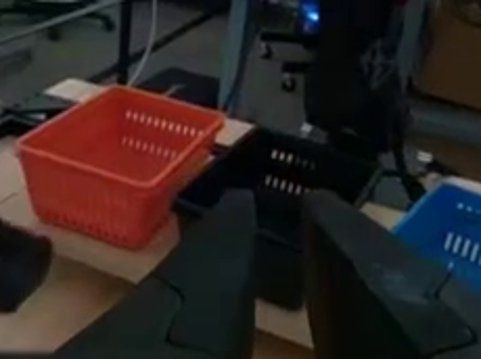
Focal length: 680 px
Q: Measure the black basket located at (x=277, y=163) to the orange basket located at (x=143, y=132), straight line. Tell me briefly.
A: Somewhere around 4.9 inches.
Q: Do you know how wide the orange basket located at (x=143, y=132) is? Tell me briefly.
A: Roughly 5.0 inches.
